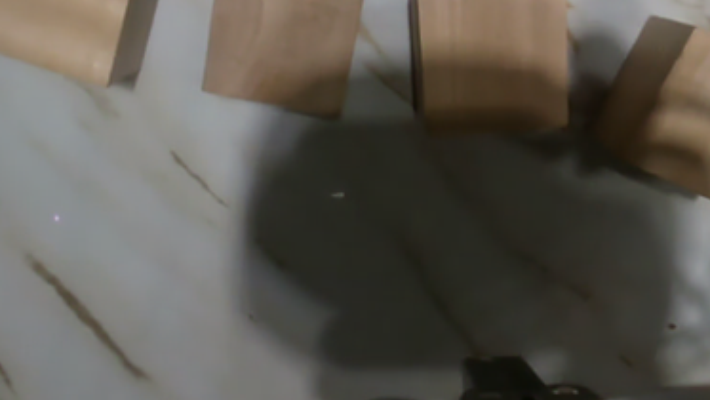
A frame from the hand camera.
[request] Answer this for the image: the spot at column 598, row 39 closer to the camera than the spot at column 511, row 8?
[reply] Nope
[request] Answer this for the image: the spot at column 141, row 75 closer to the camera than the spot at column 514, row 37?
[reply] Nope
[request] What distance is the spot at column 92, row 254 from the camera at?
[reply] 0.43 meters
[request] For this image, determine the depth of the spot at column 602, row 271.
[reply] 0.43 meters
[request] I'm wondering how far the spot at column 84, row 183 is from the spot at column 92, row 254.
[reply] 0.04 meters
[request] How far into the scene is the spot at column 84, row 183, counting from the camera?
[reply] 0.42 meters
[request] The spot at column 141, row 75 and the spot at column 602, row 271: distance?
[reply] 0.25 meters
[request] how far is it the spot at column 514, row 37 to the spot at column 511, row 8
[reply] 0.01 meters
